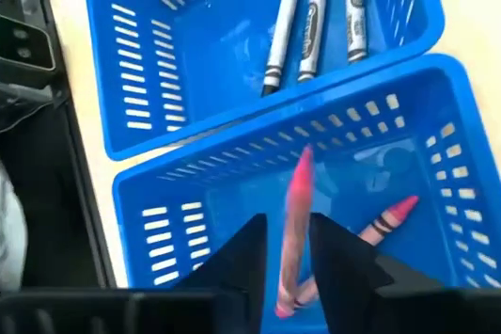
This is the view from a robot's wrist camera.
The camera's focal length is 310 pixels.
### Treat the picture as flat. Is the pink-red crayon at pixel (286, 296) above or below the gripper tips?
below

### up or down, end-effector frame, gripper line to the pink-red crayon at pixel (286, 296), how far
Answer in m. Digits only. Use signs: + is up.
-0.051

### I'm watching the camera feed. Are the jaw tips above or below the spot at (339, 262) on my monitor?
above

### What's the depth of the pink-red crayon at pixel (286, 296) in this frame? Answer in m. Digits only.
0.144

